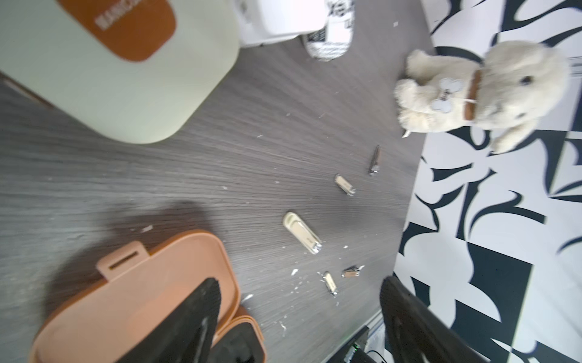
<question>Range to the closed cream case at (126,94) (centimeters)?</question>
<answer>10.3 centimeters</answer>
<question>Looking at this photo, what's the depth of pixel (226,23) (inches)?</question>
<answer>5.2 inches</answer>
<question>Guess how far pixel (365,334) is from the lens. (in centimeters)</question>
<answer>52.5 centimeters</answer>
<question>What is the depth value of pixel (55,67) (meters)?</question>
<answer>0.086 meters</answer>
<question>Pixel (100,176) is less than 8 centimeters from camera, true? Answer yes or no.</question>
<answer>No</answer>
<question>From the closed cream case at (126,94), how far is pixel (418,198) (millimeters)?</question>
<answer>790 millimeters</answer>
